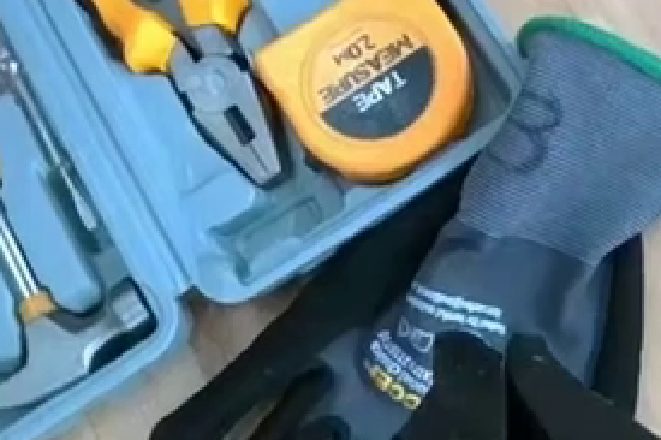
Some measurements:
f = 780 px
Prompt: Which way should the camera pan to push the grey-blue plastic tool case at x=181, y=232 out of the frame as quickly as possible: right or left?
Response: Right

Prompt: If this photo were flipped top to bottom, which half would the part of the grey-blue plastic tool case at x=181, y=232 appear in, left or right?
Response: Left

